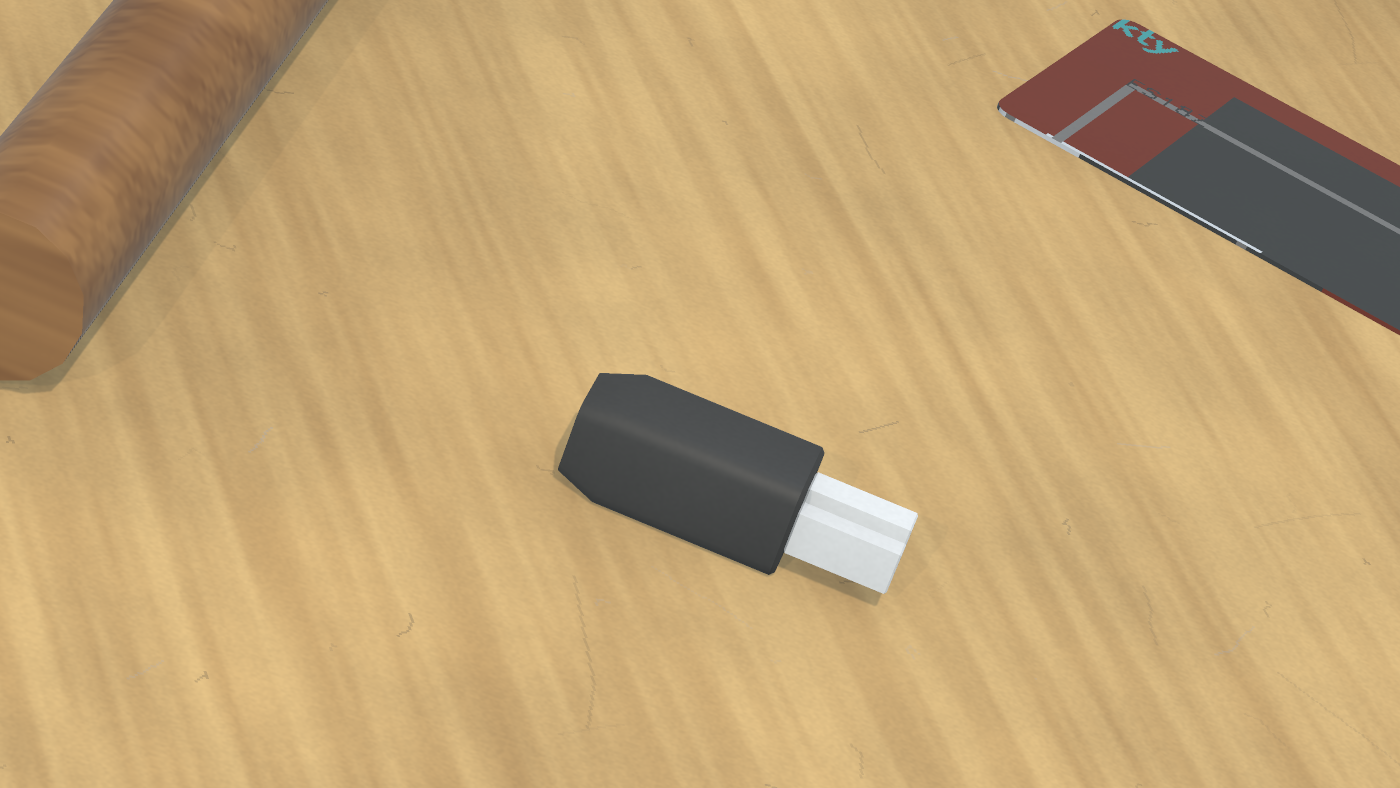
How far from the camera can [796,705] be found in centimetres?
63.3

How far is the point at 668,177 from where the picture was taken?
74.0 cm

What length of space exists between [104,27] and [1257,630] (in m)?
0.183

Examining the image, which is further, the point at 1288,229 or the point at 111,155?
the point at 1288,229

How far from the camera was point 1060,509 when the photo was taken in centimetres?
69.5

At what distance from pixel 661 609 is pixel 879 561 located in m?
0.031

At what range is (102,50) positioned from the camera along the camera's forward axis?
66.8 centimetres

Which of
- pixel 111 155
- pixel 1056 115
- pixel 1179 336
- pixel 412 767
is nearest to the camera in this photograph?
pixel 412 767

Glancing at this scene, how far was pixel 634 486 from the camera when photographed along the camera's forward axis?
653mm

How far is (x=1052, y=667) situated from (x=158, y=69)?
0.147m

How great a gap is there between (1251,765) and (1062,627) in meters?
0.033

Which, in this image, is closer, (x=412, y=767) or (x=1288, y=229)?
(x=412, y=767)

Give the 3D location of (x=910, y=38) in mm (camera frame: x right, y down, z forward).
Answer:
(35, -59, 806)

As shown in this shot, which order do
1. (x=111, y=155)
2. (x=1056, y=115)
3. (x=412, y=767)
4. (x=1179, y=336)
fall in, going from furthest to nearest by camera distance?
(x=1056, y=115) → (x=1179, y=336) → (x=111, y=155) → (x=412, y=767)

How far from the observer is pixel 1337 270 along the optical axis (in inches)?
30.80

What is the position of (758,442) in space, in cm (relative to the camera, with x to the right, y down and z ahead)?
(0.8, 0.7, 65.5)

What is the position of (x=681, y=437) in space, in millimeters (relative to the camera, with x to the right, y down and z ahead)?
(-2, 6, 650)

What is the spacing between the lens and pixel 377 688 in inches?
23.90

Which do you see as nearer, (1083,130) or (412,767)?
(412,767)

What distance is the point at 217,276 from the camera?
0.676m

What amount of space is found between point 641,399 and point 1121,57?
0.195m

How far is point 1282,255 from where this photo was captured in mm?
781

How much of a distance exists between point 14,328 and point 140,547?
0.036 meters
